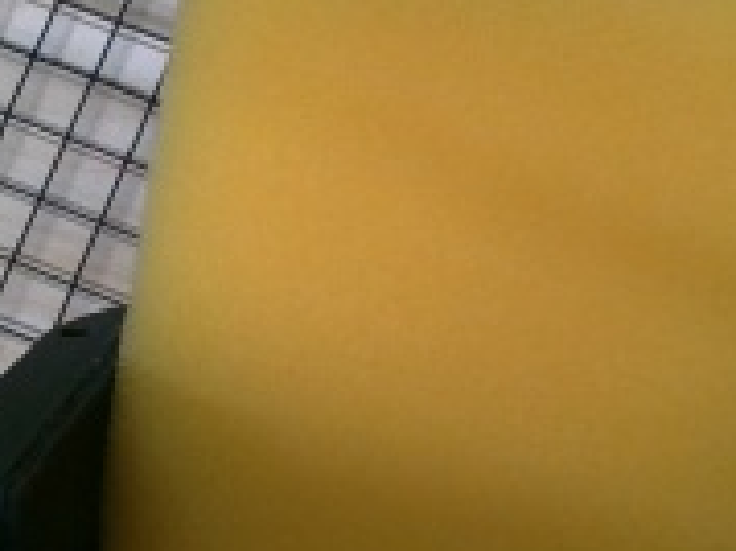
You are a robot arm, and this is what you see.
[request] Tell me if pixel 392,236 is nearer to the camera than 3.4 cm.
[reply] No
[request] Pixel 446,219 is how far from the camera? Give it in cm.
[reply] 8.0
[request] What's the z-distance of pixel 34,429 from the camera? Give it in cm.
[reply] 7.1
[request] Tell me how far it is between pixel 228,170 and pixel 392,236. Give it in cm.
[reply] 1.6
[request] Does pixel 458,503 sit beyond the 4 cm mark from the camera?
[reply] Yes
